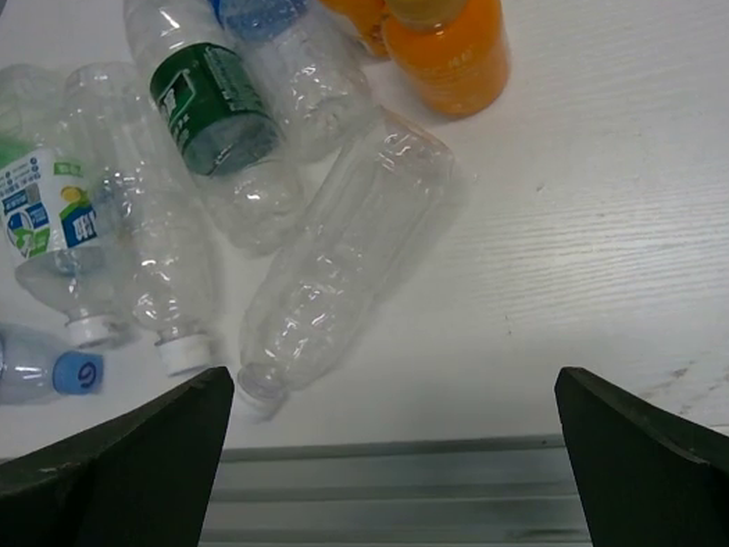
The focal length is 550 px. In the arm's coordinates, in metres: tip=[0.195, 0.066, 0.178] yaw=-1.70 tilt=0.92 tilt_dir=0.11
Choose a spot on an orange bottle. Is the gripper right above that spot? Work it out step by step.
Orange bottle: pixel (442, 29)
Going straight down, the gripper lands at: (487, 343)
Gap right in the image ≈ -0.006 m
Gap up in the image ≈ 0.150 m
Image right, in the arm's axes = (cos(yaw), sin(yaw)) = (cos(-1.70), sin(-1.70)) = (-0.129, -0.992)
Image up, in the arm's axes = (-sin(yaw), cos(yaw)) = (0.992, -0.129)
Move = gap right × image right + gap up × image up = -0.006 × (-0.129, -0.992) + 0.150 × (0.992, -0.129) = (0.150, -0.013) m
Goal = tip + move = (0.195, 0.066) + (0.150, -0.013) = (0.345, 0.053) m
Distance to move = √(0.150² + (-0.013)²) = 0.151 m
Lined up (within 0.02 m)? 0.151 ≥ 0.02, so no
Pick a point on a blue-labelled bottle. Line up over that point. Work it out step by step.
Blue-labelled bottle: pixel (0, 365)
Going straight down, the gripper lands at: (487, 343)
Gap right in the image ≈ -0.346 m
Gap up in the image ≈ -0.018 m
Image right, in the arm's axes = (cos(yaw), sin(yaw)) = (cos(-1.70), sin(-1.70)) = (-0.129, -0.992)
Image up, in the arm's axes = (-sin(yaw), cos(yaw)) = (0.992, -0.129)
Move = gap right × image right + gap up × image up = -0.346 × (-0.129, -0.992) + (-0.018) × (0.992, -0.129) = (0.027, 0.346) m
Goal = tip + move = (0.195, 0.066) + (0.027, 0.346) = (0.222, 0.412) m
Distance to move = √(0.027² + 0.346²) = 0.347 m
Lined up to begin with (within 0.02 m)? 0.347 ≥ 0.02, so no
